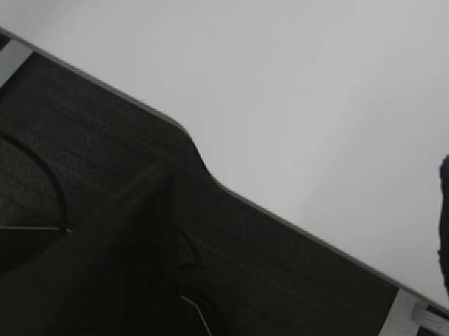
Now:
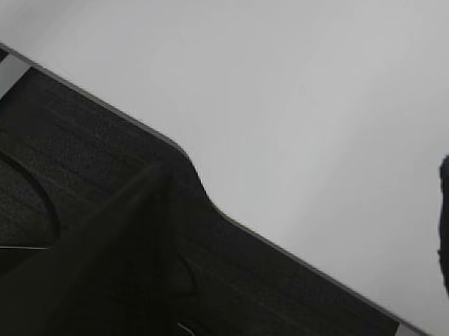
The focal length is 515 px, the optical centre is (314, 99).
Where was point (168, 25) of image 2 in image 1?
[168, 13]
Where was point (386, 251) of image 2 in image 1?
[374, 217]
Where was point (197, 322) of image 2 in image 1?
[201, 296]
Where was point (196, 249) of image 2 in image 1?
[198, 227]
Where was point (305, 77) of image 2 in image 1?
[298, 59]
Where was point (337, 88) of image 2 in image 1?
[327, 69]
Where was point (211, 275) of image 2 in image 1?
[214, 251]
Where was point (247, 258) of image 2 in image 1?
[248, 234]
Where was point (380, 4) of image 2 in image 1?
out of view
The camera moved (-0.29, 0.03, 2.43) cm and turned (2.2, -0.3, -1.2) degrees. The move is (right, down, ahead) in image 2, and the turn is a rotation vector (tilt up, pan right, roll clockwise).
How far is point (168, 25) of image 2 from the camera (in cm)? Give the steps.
In image 1: (168, 13)
Lens distortion: small
With the camera's turn undone = (168, 13) rotated by (-2.2, 0.3, 1.2) degrees = (173, 30)
Parallax in x = 173 - 168 = 5 px, too small to triangulate
Estimated depth ~ 34.3 cm
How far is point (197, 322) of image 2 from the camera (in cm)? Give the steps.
In image 1: (201, 296)
Lens distortion: small
With the camera's turn undone = (201, 296) rotated by (-2.2, 0.3, 1.2) degrees = (198, 316)
Parallax in y = 316 - 322 = -6 px, too small to triangulate
Estimated depth ~ 94.3 cm
